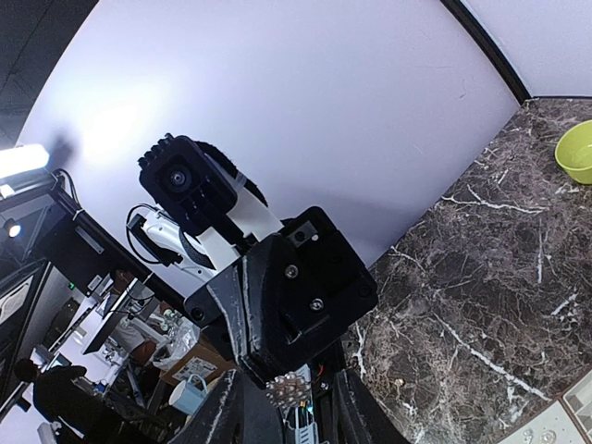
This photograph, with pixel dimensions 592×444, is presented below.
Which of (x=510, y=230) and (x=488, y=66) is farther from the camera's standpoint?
(x=488, y=66)

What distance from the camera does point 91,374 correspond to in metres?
2.840

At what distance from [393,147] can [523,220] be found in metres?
0.344

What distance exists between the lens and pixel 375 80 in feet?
2.072

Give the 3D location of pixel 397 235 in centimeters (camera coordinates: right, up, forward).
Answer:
(26.6, -3.1, 73.5)

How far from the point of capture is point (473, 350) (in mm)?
339

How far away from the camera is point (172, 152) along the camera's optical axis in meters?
0.153

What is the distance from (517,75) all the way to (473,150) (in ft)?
0.787

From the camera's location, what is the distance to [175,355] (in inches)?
32.09

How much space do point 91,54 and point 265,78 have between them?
444mm

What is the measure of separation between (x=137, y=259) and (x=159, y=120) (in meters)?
0.355

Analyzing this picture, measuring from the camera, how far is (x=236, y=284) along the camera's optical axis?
142mm

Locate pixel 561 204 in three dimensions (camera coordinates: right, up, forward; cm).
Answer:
(40.7, 2.6, 34.7)

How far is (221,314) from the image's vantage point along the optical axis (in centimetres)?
17.5

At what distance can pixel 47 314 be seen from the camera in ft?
13.652

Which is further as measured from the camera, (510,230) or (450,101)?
(450,101)
